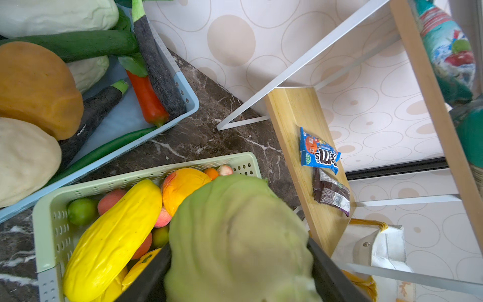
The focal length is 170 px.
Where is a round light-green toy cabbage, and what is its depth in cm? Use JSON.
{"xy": [242, 258], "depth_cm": 6.1}
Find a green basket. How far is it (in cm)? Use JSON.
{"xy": [57, 235], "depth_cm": 16.6}
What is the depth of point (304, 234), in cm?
7.3
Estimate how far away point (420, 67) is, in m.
0.159
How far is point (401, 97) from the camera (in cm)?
41.6
